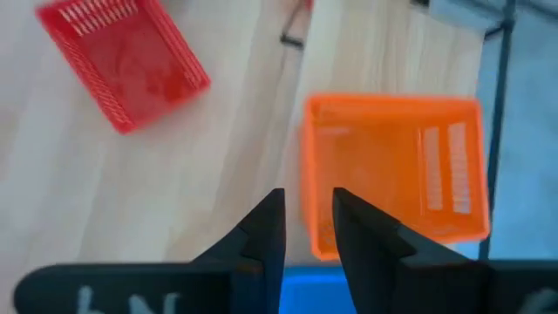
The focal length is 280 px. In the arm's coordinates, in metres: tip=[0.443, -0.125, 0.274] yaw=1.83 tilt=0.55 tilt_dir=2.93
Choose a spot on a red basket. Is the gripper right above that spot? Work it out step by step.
Red basket: at (117, 37)
Where the gripper would land: (228, 194)
Error right in the image ≈ -0.149 m
Error up in the image ≈ 0.196 m
Image right, in the arm's axes = (cos(yaw), sin(yaw)) = (cos(1.83), sin(1.83)) = (-0.256, 0.967)
Image up, in the arm's axes = (-sin(yaw), cos(yaw)) = (-0.967, -0.256)
Move = error right × image right + error up × image up = -0.149 × (-0.256, 0.967) + 0.196 × (-0.967, -0.256) = (-0.151, -0.194) m
Target = tip + move = (0.443, -0.125) + (-0.151, -0.194) = (0.292, -0.319) m
Length of the move = √((-0.151)² + (-0.194)²) = 0.246 m
Lined up (within 0.02 m)? 0.246 ≥ 0.02, so no
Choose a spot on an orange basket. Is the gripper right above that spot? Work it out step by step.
Orange basket: at (392, 147)
Where the gripper would land: (228, 194)
Error right in the image ≈ 0.146 m
Error up in the image ≈ 0.049 m
Image right, in the arm's axes = (cos(yaw), sin(yaw)) = (cos(1.83), sin(1.83)) = (-0.256, 0.967)
Image up, in the arm's axes = (-sin(yaw), cos(yaw)) = (-0.967, -0.256)
Move = error right × image right + error up × image up = 0.146 × (-0.256, 0.967) + 0.049 × (-0.967, -0.256) = (-0.085, 0.129) m
Target = tip + move = (0.443, -0.125) + (-0.085, 0.129) = (0.358, 0.004) m
Length of the move = √((-0.085)² + 0.129²) = 0.154 m
Lined up (within 0.02 m)? 0.154 ≥ 0.02, so no
